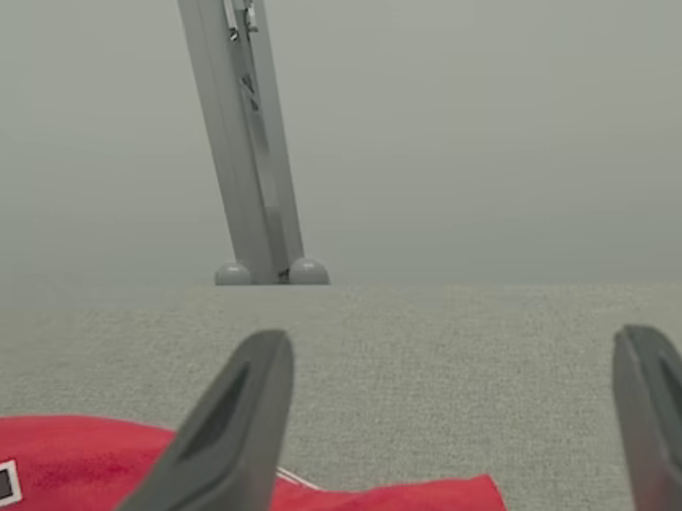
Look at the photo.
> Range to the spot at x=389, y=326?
Approximately 44.8 cm
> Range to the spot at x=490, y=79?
Approximately 69.5 cm
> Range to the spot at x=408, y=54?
Approximately 70.4 cm
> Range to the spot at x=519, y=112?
Approximately 70.3 cm
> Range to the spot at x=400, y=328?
Approximately 44.3 cm
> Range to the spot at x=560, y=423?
Approximately 34.6 cm
